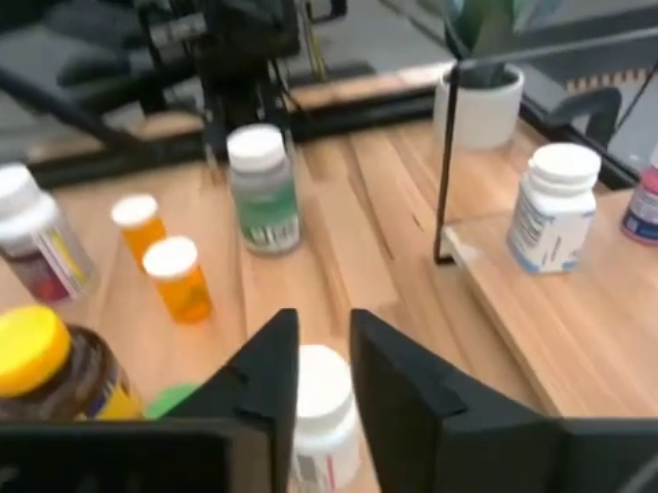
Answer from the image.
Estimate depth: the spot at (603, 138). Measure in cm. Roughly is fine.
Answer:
58 cm
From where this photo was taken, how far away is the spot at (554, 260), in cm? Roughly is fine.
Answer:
33 cm
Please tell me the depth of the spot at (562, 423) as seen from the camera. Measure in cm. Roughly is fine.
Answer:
4 cm
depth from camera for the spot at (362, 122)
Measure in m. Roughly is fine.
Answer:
0.62 m
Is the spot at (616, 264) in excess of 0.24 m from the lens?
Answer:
yes
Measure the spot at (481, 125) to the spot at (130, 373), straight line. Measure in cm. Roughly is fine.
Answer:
46 cm
